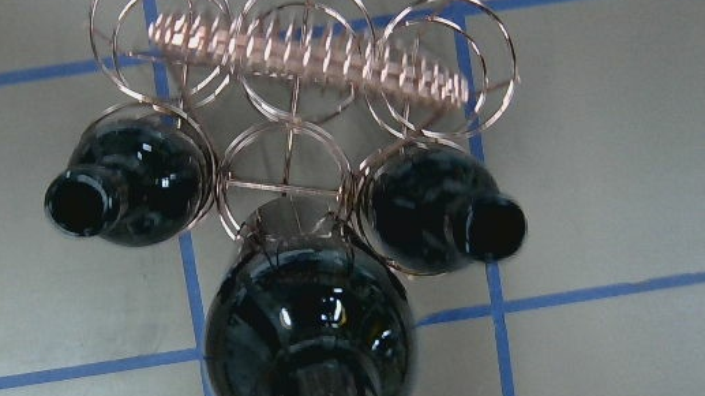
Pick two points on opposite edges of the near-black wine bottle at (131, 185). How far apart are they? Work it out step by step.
Actual span ≈ 6.9 cm
Edges: (76, 149), (188, 223)
Span in pixels = √((188 − 76)² + (223 − 149)²) = 134 px
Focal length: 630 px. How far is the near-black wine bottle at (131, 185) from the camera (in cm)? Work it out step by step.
Distance = focal length × actual span ÷ span in pixels = 630 × 6.9 ÷ 134 = 32.4 cm
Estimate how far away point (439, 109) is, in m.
0.491
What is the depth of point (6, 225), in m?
0.491
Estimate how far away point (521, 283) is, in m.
0.501
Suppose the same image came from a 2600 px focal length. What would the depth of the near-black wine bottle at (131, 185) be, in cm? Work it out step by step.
Distance = focal length × actual span ÷ span in pixels = 2600 × 6.9 ÷ 134 = 133.9 cm
